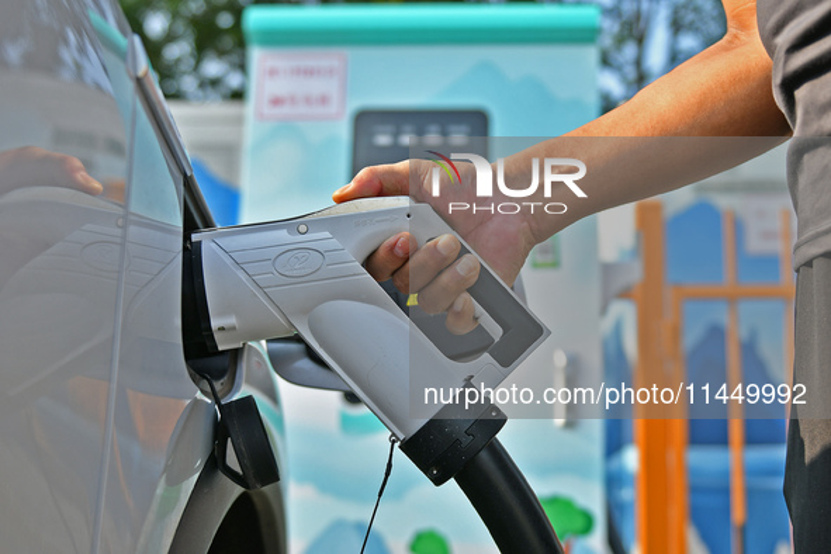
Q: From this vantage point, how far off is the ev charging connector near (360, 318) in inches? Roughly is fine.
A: 33 inches
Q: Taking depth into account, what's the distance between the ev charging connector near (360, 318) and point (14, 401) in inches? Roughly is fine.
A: 10 inches
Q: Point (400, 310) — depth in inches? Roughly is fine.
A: 33 inches
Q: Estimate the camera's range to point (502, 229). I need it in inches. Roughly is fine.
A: 33 inches
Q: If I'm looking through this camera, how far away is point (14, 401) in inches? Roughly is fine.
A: 25 inches
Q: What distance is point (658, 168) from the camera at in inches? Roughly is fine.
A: 34 inches
